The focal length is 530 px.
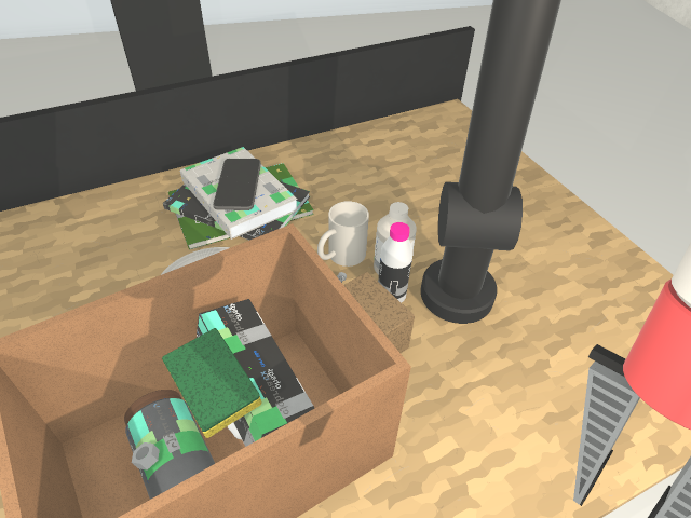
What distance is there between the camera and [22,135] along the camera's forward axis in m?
0.963

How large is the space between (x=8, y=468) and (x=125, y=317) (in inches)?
7.99

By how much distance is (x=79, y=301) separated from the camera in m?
0.887

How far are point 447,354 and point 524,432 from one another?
0.156 metres

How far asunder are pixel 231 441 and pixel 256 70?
73.4 centimetres

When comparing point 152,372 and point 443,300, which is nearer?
point 152,372

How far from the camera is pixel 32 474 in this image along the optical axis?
528 mm

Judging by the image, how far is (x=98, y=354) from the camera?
0.649 meters

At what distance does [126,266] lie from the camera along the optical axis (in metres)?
0.946

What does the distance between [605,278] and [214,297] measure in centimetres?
68.5

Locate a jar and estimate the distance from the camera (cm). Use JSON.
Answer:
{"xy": [170, 437], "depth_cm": 63.9}

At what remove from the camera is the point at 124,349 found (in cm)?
66.7

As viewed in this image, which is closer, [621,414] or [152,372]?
[621,414]

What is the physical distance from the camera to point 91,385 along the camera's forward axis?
0.675 meters

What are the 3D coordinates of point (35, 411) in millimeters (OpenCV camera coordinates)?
(-377, 185, 645)

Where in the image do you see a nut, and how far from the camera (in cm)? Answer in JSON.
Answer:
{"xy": [145, 455], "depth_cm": 62.6}

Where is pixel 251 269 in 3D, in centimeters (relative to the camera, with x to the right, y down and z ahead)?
(-12.5, 1.4, 70.2)

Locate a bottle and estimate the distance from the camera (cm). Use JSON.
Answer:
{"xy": [396, 261], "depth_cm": 82.2}

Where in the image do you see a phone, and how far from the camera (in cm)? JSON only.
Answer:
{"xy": [238, 185], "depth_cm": 101.3}

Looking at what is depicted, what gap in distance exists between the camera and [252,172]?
104.3 centimetres

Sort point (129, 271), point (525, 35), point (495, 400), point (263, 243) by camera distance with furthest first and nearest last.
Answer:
point (129, 271)
point (495, 400)
point (263, 243)
point (525, 35)
